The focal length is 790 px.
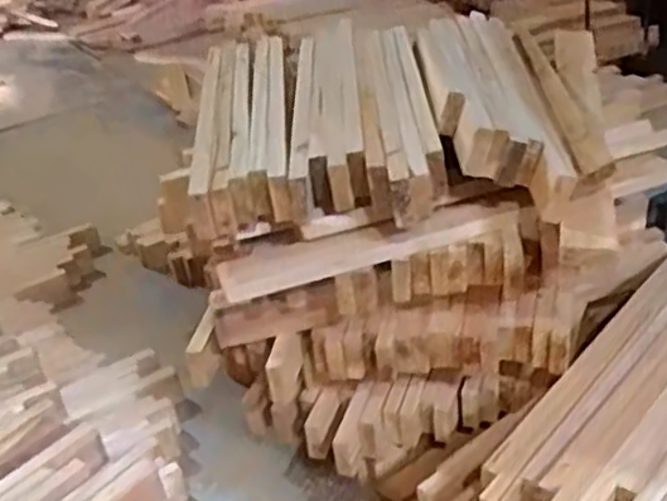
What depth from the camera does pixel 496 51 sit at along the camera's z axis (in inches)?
39.12

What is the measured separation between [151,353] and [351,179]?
0.491 metres

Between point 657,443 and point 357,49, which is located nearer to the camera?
point 657,443

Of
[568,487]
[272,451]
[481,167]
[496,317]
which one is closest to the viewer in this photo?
[568,487]

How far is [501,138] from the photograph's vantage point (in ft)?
2.417

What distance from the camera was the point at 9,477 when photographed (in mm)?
786

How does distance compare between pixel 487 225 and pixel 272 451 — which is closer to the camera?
pixel 487 225

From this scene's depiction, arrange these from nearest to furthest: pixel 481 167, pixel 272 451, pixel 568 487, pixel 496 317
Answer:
pixel 568 487
pixel 481 167
pixel 496 317
pixel 272 451

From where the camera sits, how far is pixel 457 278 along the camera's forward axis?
799 mm

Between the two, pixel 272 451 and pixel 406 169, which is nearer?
pixel 406 169

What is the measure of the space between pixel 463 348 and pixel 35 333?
0.657 meters

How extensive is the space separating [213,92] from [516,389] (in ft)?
1.679

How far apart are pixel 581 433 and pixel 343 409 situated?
28.2 centimetres

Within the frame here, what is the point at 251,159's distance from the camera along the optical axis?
790mm

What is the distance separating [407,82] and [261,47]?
0.278 meters

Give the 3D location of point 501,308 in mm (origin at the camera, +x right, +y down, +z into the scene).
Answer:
(182, 63, 851)

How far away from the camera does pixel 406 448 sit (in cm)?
94.6

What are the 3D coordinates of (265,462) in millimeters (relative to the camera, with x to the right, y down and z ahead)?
(-84, 261, 974)

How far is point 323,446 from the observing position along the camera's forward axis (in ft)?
2.926

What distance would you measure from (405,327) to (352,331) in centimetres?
5.8

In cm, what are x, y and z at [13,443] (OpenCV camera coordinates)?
(-33.1, 19.9, 82.9)

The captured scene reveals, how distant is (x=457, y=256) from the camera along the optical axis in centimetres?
79.0

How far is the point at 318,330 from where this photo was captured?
85.5 centimetres
